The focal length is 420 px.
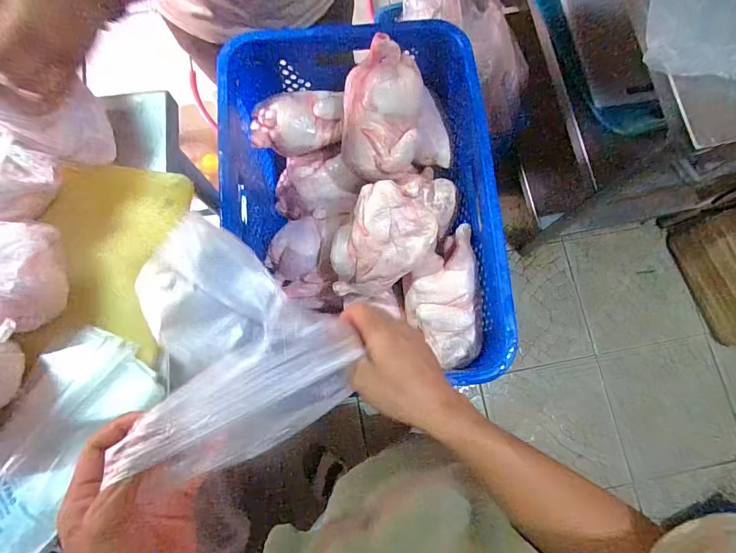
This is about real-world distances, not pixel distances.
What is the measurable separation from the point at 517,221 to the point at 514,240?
67mm

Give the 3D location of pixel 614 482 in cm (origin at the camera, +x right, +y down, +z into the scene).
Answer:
(78.2, 65.2, 132.4)

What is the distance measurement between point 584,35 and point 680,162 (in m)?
0.376

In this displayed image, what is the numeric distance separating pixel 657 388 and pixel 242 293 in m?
1.505

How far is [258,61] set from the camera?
0.638 metres

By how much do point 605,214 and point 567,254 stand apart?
354 mm

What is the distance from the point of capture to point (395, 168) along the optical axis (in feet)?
1.988

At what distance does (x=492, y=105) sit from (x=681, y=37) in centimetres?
63.2

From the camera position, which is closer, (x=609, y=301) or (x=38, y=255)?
(x=38, y=255)

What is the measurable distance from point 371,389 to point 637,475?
139.2 centimetres

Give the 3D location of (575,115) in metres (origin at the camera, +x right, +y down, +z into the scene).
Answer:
(0.525, -0.408, 1.054)

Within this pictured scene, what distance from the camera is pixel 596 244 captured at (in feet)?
4.729

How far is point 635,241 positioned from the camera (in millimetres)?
1427

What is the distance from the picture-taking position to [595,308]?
141.5cm

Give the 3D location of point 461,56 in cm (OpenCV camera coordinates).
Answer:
(13.6, -31.8, 60.4)

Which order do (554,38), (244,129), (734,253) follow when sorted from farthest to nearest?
(734,253) > (554,38) > (244,129)

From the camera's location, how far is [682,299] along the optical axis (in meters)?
1.427

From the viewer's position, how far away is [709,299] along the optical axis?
1.377 m

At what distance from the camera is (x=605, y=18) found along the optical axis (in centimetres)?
95.7

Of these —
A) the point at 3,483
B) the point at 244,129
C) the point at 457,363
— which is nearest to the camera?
the point at 3,483

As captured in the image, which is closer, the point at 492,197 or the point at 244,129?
the point at 492,197

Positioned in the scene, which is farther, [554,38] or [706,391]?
[706,391]

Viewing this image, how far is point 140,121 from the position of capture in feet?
1.925
